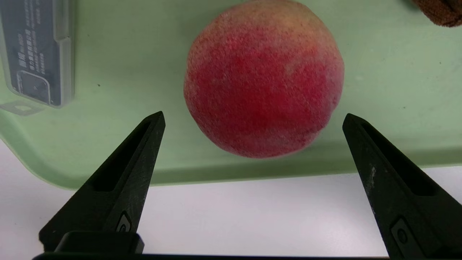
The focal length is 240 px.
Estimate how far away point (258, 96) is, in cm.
8.1
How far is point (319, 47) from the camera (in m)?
0.083
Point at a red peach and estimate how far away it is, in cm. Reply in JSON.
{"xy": [263, 77], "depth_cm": 7.9}
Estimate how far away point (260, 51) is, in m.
0.080
